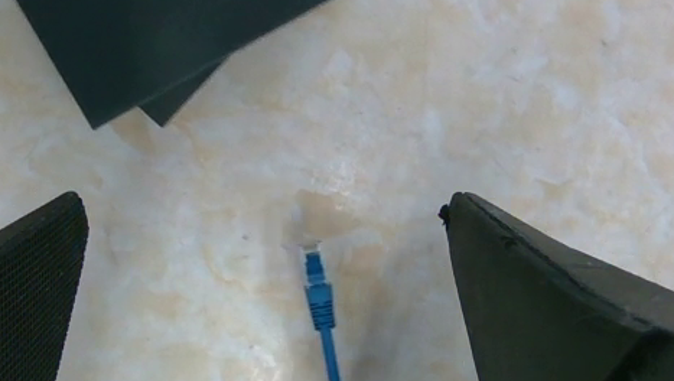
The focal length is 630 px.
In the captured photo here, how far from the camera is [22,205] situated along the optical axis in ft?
0.933

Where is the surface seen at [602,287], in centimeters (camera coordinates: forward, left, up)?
(9.6, -3.8, -1.4)

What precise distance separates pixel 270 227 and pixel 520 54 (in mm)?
176

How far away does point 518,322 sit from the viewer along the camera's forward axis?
11.5 centimetres

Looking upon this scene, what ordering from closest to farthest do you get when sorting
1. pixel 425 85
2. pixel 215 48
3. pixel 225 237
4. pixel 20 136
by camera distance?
pixel 215 48, pixel 20 136, pixel 225 237, pixel 425 85

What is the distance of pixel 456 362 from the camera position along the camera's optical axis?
0.396 m

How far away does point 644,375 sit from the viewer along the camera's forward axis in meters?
0.080

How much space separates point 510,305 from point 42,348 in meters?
0.088

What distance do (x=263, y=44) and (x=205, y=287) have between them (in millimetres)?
130

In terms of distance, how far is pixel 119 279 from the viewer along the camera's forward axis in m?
0.309

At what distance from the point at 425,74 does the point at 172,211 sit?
0.514 ft

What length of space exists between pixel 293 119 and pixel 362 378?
0.515ft

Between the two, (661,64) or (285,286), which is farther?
(661,64)

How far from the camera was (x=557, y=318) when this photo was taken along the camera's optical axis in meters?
0.100

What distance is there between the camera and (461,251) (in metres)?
0.145

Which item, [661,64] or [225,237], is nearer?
[225,237]

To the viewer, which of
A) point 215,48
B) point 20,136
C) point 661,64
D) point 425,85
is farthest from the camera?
point 661,64

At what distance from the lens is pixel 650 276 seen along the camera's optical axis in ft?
1.443

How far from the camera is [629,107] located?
0.406 m

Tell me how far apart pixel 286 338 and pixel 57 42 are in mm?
201

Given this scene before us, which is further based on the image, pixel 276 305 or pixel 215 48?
pixel 276 305

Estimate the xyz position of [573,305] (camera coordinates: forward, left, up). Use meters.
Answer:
(0.095, -0.033, -0.016)

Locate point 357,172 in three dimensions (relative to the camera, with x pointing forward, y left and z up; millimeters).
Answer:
(346, -10, 10)
